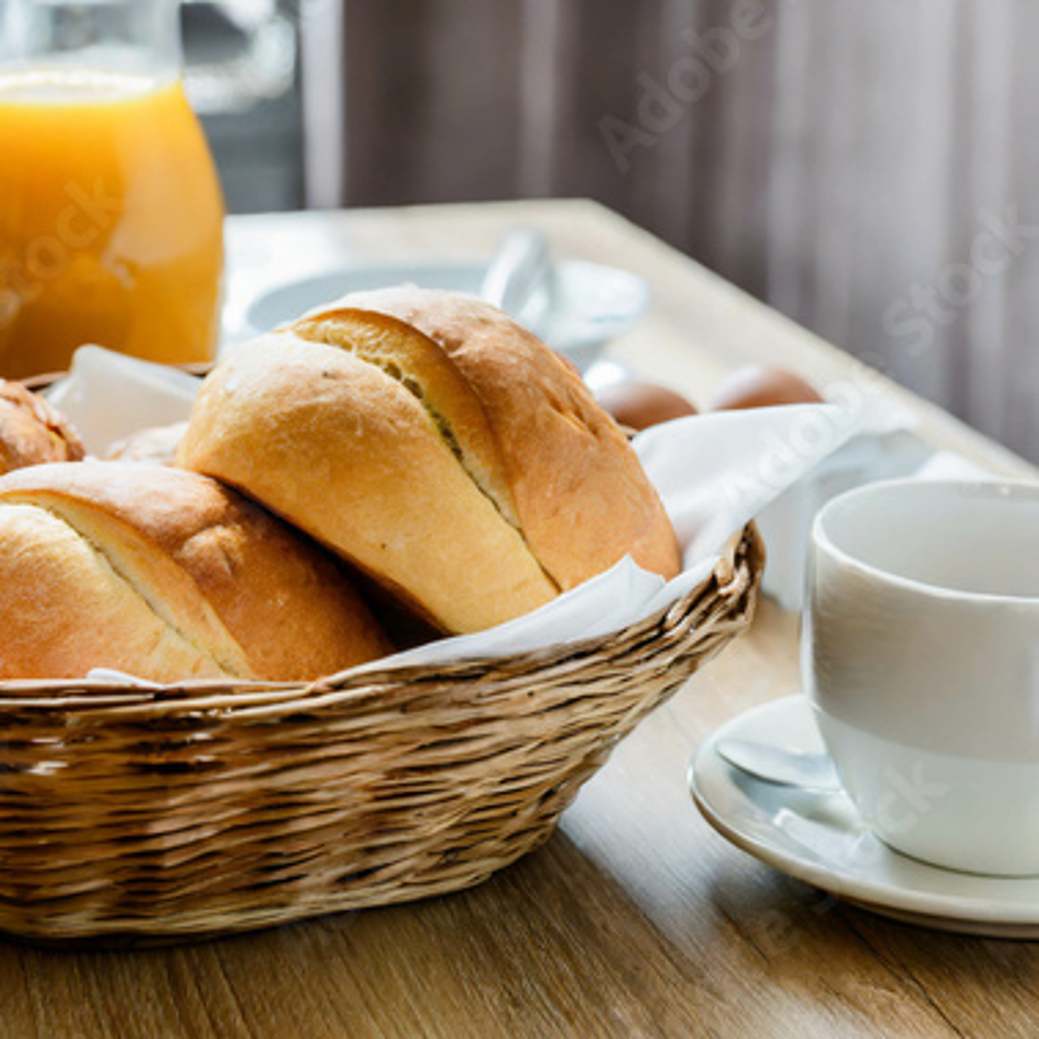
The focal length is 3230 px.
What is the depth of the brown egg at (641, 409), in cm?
105.1
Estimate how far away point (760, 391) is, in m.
1.055
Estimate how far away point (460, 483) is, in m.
0.833
